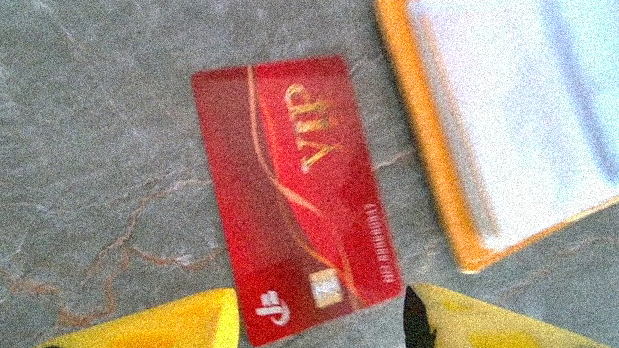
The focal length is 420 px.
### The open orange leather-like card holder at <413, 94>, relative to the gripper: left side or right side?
right

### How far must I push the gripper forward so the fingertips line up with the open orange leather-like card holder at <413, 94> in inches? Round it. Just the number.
3

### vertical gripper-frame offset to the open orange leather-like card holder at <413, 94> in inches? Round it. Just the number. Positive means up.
1

